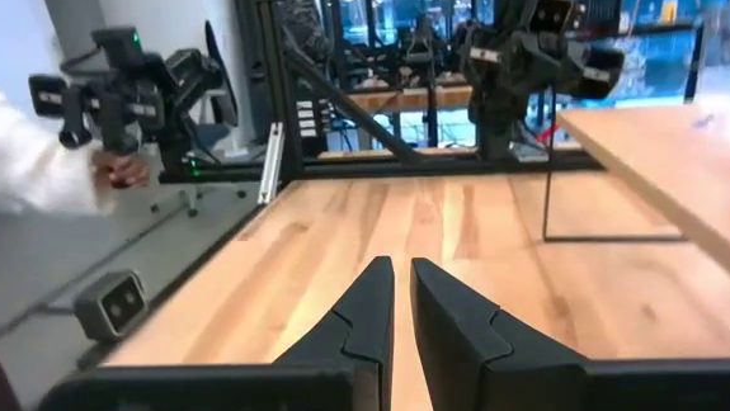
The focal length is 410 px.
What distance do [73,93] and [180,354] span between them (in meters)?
0.441

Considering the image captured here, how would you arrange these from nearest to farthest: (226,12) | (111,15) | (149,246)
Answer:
(149,246)
(111,15)
(226,12)

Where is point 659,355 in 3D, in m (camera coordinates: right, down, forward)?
(0.213, 0.109, 0.294)

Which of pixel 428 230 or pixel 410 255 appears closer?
pixel 410 255

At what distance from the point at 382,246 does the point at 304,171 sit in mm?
320

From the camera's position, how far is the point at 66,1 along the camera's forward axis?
3402 millimetres

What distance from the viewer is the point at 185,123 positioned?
78.4 centimetres

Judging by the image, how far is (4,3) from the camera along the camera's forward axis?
119.24 inches

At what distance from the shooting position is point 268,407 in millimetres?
36

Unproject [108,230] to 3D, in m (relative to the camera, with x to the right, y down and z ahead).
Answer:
(-1.712, 0.165, 2.781)

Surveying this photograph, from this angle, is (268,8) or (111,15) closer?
(268,8)

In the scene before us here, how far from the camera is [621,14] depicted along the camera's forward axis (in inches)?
133.56

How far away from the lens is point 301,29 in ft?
6.568

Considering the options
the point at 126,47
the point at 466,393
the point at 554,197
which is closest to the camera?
the point at 466,393

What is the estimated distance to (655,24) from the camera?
11.170 ft

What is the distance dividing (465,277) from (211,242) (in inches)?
13.13

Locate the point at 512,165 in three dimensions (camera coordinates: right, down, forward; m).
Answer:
(0.243, -0.066, 0.680)

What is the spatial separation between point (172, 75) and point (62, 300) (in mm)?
1804

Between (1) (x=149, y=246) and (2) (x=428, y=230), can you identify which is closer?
(2) (x=428, y=230)

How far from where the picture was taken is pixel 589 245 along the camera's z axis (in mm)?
446

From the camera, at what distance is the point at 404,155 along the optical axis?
70.8 centimetres

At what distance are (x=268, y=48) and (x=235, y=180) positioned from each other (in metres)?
0.259

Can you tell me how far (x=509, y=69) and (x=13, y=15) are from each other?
4.010 metres
